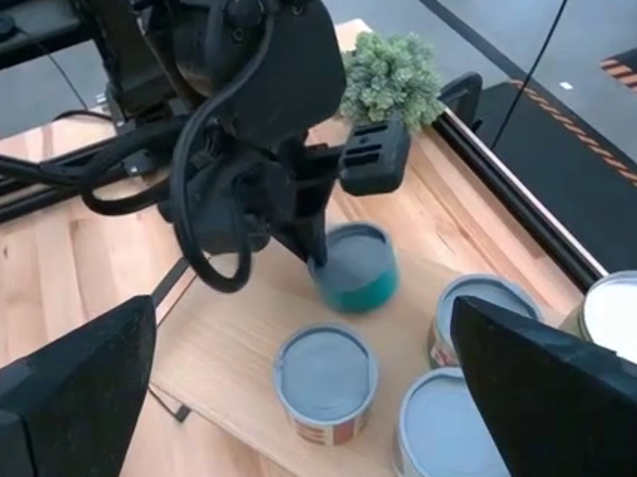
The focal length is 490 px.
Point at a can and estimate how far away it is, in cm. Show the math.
Location: (326, 367)
Opposite edges: (325, 325), (325, 444)
Size in the image = 444 - 325 = 119 px
True size: about 7.5 cm
Distance = focal length * true size / size in the image = 490 * 7.5 / 119 = 30.9 cm
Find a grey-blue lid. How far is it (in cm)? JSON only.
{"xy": [494, 287], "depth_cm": 32.1}
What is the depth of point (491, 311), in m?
0.10
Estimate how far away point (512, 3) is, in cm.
231.0
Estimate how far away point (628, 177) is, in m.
1.59
